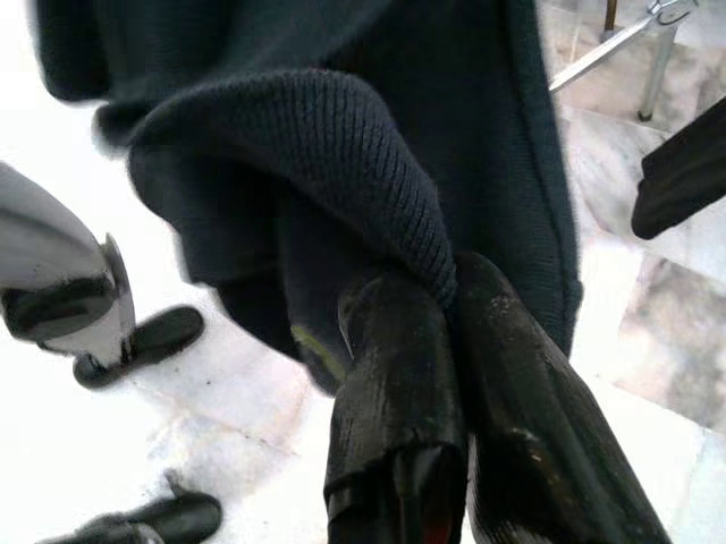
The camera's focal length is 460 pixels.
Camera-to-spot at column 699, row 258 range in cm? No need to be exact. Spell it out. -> ninety-eight centimetres
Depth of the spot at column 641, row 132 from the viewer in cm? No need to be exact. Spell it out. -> one hundred four centimetres
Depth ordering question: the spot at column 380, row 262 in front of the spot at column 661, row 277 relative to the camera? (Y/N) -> Y
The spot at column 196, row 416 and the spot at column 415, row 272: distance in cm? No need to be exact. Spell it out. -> sixty-nine centimetres
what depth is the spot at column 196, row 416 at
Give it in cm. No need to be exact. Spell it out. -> sixty-eight centimetres
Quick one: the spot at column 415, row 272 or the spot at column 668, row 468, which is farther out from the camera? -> the spot at column 668, row 468
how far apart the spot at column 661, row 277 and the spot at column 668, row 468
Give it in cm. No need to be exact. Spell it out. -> thirty-seven centimetres
